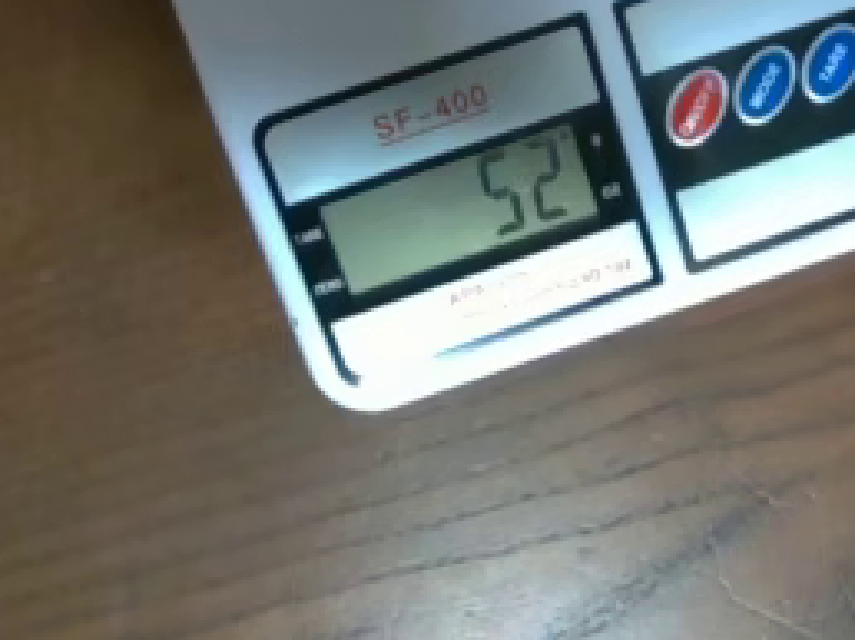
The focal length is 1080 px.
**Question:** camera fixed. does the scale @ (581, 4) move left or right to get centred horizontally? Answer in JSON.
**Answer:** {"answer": "left"}

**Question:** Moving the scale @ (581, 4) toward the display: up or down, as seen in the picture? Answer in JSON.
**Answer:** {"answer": "down"}

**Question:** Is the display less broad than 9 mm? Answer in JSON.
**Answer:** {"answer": false}

